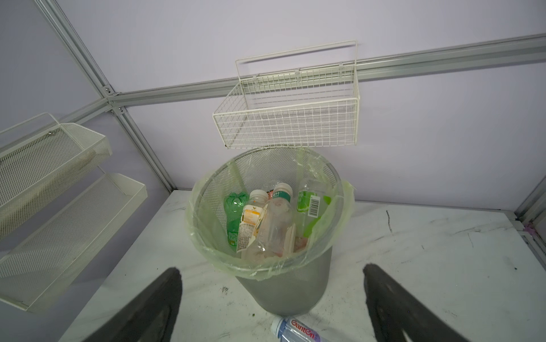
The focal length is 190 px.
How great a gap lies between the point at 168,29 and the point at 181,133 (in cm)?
30.1

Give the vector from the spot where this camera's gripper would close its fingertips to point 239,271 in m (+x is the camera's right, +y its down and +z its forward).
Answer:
(-0.038, 0.074, 0.147)

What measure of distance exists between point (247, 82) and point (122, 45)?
37.1cm

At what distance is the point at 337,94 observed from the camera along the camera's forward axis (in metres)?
0.449

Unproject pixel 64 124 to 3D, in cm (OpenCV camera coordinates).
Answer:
(-53.8, -10.1, 50.1)

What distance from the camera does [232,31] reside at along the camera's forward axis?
1.394ft

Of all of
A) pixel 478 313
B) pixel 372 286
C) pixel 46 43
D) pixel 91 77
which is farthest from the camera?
pixel 91 77

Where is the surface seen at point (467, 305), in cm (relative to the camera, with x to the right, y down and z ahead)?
(40.2, 26.7, 38.9)

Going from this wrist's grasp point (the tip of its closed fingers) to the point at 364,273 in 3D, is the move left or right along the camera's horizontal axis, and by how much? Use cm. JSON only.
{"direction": "right", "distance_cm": 4.8}

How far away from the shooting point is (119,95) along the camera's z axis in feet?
2.021

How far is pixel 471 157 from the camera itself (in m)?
0.466

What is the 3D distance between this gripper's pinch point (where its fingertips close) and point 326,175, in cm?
28.0

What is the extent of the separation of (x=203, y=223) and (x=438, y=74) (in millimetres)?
526

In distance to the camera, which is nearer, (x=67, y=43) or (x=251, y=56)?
(x=251, y=56)

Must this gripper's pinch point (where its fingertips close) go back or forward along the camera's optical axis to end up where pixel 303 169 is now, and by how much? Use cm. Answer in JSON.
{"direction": "forward", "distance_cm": 32.6}

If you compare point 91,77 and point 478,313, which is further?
point 91,77

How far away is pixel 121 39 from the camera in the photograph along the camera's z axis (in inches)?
20.11

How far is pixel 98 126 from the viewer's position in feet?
2.033

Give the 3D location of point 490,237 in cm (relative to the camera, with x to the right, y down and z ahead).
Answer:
(54.2, 16.6, 46.8)

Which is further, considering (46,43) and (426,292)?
(46,43)

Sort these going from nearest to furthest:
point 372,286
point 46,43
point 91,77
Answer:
point 372,286 → point 46,43 → point 91,77

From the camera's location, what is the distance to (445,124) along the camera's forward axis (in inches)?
17.11

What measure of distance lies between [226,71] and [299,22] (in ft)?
0.673

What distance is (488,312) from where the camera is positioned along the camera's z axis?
0.376 m

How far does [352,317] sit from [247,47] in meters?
0.606

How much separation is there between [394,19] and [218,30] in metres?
0.354

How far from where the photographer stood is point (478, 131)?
16.76 inches
